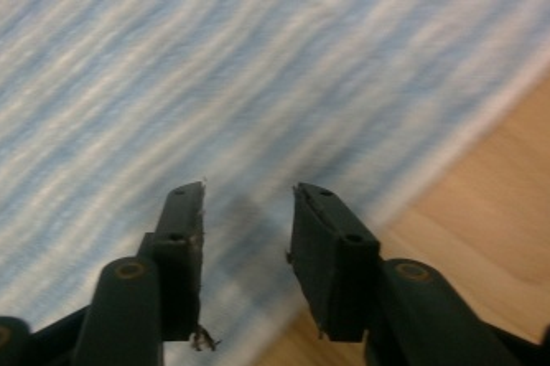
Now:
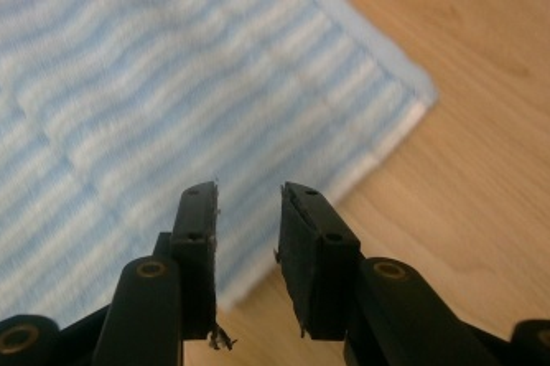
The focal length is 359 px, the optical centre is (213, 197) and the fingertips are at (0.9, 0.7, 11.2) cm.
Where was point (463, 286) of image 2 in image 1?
[531, 299]
